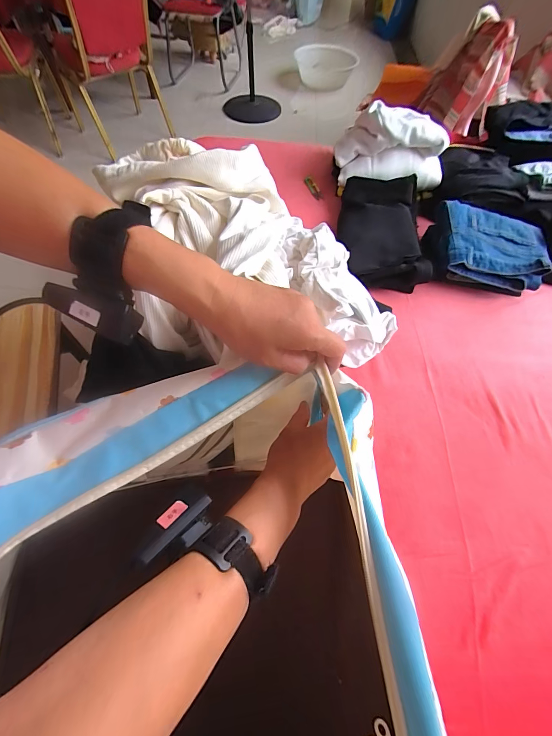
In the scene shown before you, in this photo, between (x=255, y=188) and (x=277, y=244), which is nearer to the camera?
(x=277, y=244)

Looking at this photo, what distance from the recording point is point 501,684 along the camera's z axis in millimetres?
435

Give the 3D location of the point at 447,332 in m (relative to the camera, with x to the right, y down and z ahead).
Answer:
(0.378, -0.079, 0.727)

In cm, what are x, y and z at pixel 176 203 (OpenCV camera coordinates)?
(-14.3, -23.6, 47.5)

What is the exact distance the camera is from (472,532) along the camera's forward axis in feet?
1.746

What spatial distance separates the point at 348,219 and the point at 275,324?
0.743 metres

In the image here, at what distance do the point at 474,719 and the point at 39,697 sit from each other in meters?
0.541

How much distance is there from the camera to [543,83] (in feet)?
4.199

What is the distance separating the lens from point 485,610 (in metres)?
0.477

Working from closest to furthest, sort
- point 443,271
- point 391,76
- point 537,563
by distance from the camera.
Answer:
1. point 537,563
2. point 443,271
3. point 391,76

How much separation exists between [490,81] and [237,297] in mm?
1495

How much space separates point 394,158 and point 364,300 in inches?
26.06

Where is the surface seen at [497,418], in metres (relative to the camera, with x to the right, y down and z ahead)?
(0.421, 0.096, 0.628)

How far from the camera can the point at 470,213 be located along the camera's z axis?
2.639ft

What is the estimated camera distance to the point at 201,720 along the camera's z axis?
0.438 meters

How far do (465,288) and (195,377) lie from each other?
752 millimetres

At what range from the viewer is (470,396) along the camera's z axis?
648 mm

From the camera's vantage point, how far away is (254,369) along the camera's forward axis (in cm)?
31.3

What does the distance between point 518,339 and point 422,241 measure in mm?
347

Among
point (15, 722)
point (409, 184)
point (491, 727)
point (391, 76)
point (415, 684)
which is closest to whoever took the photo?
point (15, 722)

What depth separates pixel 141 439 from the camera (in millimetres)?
301

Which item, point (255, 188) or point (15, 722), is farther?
point (255, 188)

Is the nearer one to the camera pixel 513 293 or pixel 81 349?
pixel 513 293
